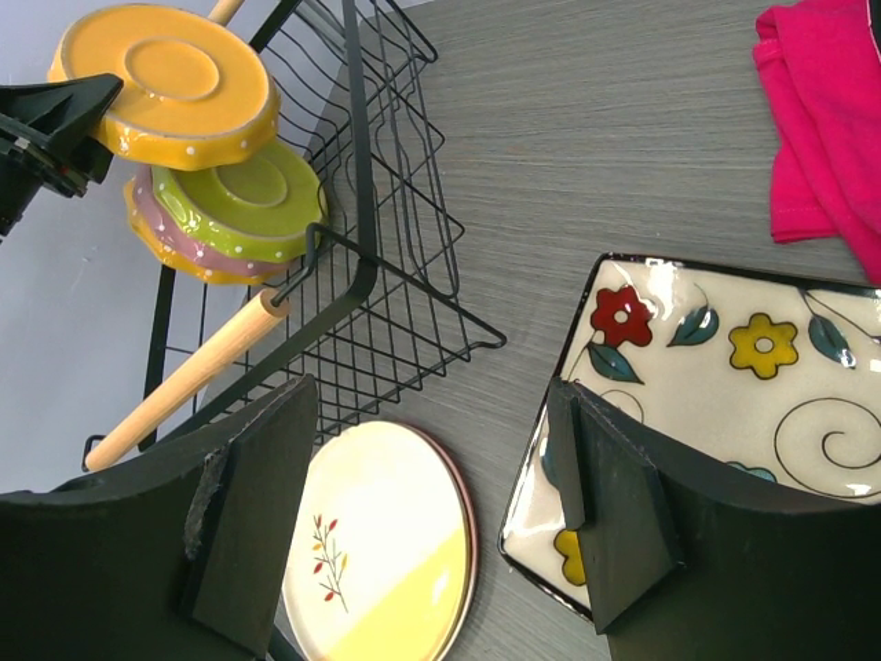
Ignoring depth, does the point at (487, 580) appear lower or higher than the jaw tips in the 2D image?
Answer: The point at (487, 580) is lower in the 2D image.
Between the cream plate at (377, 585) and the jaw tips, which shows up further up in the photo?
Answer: In the photo, the jaw tips appear further up.
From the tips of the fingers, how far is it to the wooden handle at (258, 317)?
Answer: roughly 0.158m
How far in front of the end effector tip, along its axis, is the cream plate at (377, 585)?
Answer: Estimated 0.035m.
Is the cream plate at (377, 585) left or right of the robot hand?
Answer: The cream plate at (377, 585)? left.
